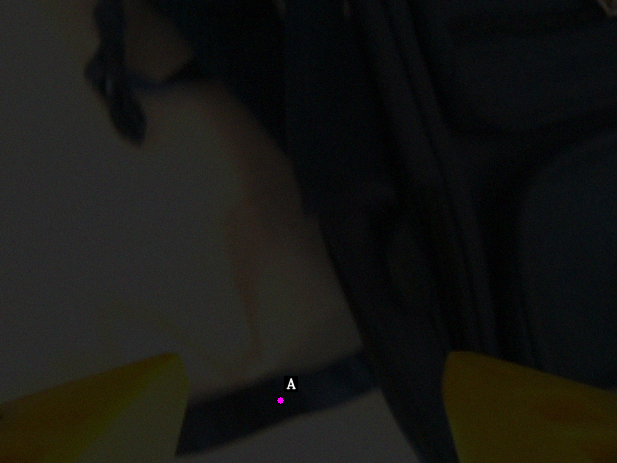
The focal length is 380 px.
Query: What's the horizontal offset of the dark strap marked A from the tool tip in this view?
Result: 1.7 centimetres left.
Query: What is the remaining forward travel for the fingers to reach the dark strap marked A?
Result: 6.0 centimetres.
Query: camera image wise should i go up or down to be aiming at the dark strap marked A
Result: Down.
